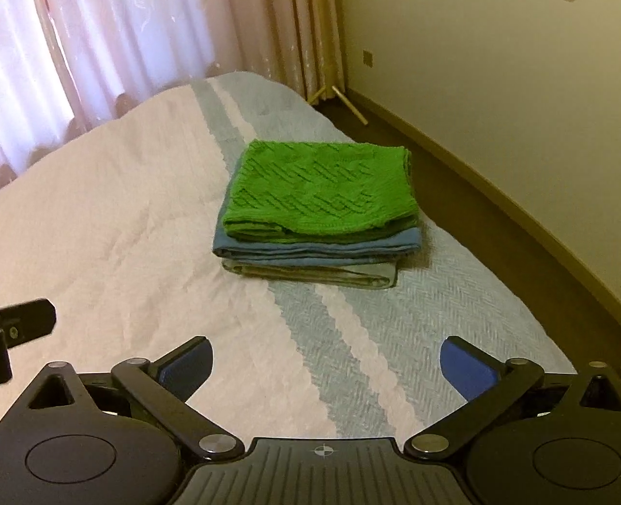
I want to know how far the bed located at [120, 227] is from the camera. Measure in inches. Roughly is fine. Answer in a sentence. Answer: From the viewpoint of this photo, the bed located at [120, 227] is 29 in away.
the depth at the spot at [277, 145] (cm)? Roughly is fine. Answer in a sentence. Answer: The spot at [277, 145] lies at roughly 62 cm from the camera.
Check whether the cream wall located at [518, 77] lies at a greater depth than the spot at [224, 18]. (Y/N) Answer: N
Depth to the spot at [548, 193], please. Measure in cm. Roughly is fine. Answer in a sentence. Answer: The spot at [548, 193] is at a depth of 118 cm.
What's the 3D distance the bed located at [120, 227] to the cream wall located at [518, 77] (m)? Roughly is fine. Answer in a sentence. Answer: The 3D distance between the bed located at [120, 227] and the cream wall located at [518, 77] comes to 1.34 m.
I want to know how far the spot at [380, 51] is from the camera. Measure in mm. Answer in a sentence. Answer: The z-distance from the camera to the spot at [380, 51] is 1693 mm.
